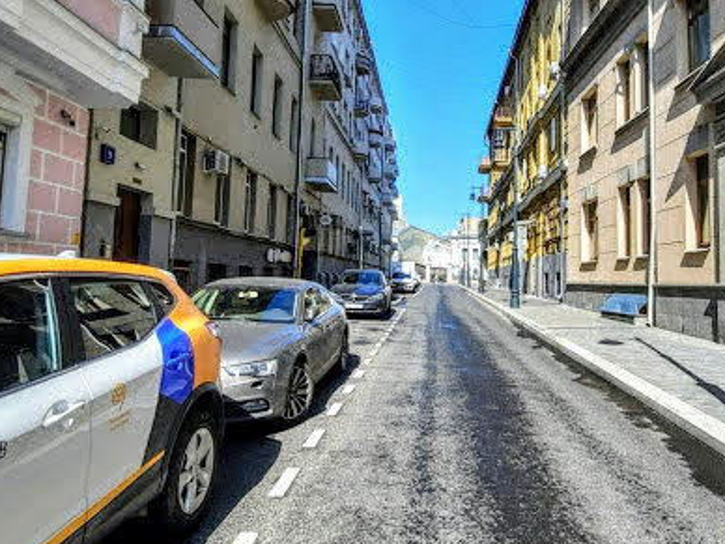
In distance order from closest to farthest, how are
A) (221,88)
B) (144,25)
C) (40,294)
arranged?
1. (40,294)
2. (144,25)
3. (221,88)

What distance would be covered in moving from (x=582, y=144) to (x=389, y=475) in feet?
66.6

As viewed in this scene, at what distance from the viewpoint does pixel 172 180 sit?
1339cm

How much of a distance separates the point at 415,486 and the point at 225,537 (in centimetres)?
150

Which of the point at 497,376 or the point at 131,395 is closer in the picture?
the point at 131,395

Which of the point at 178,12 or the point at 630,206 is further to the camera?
the point at 630,206

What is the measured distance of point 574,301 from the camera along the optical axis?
22.8m

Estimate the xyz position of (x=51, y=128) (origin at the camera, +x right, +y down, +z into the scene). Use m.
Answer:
(-4.16, -1.97, 8.78)

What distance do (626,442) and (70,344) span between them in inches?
201

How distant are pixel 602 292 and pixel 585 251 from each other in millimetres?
2521

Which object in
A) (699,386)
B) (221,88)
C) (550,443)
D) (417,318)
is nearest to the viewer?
(550,443)

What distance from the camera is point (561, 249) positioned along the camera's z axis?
25979mm

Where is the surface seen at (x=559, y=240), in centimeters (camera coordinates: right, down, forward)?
(857, -141, 2632)

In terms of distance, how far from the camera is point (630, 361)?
33.4 feet

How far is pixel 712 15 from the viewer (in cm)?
1241

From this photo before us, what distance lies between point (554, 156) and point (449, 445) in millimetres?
24686

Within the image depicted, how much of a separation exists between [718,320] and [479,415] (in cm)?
775

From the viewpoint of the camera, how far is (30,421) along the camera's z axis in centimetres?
254

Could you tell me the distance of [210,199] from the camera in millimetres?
16172

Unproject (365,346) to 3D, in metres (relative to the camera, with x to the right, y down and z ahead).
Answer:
(0.12, 1.56, 13.52)

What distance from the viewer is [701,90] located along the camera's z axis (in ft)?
40.4

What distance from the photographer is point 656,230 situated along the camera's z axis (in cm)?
1517

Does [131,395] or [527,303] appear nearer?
[131,395]
